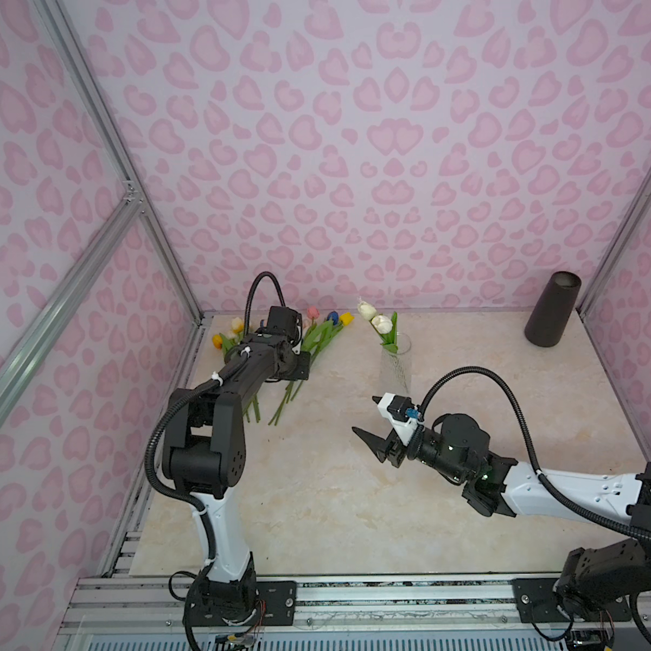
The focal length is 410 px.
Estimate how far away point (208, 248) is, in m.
1.086
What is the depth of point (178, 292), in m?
1.155
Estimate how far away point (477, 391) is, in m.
1.057
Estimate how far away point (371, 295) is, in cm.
123.1
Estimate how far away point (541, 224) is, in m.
1.052
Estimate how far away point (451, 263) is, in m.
1.133
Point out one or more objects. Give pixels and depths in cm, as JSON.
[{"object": "black tapered vase", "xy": [550, 316], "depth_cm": 107.9}, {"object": "diagonal aluminium frame bar", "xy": [76, 274], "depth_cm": 74.6}, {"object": "yellow tulip", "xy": [344, 320], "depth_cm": 117.7}]
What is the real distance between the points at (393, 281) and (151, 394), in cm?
71.1
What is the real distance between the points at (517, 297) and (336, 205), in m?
0.616
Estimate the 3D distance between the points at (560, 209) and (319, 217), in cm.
60.4
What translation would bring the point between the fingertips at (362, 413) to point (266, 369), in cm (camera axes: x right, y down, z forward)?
-16.2, -8.3, -5.9
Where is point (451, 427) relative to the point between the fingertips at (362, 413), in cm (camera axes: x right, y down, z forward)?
13.4, -0.1, -14.2
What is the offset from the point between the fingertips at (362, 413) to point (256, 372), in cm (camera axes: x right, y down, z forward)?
-16.8, -8.0, -9.7
